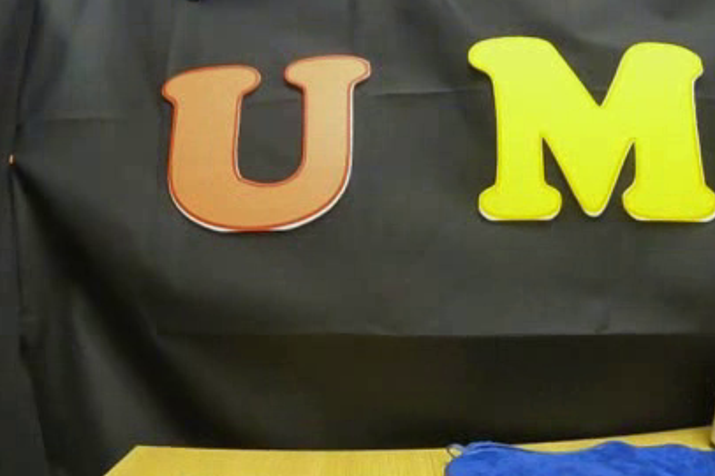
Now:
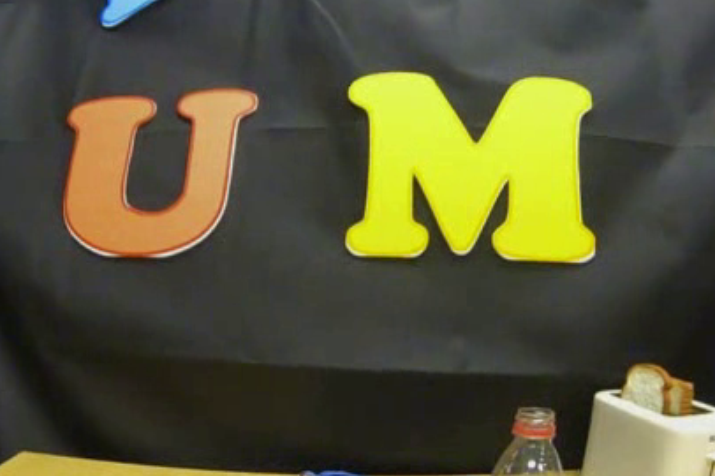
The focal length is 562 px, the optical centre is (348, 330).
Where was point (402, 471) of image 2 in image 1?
[545, 438]
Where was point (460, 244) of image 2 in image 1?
[592, 205]
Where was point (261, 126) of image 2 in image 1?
[377, 92]
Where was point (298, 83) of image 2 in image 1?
[410, 49]
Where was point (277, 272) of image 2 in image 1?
[408, 240]
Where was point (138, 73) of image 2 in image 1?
[234, 42]
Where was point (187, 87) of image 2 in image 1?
[291, 55]
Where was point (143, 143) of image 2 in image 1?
[250, 113]
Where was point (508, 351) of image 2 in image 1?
[645, 311]
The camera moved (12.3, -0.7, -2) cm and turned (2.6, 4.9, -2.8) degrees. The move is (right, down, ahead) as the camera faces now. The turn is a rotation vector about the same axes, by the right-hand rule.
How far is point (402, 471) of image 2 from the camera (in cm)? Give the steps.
In image 1: (545, 438)
Lens distortion: too large to triangulate
Estimated depth ≈ 76.1 cm
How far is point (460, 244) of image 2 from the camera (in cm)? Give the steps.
In image 1: (592, 205)
Lens distortion: too large to triangulate
Estimated depth ≈ 72.8 cm
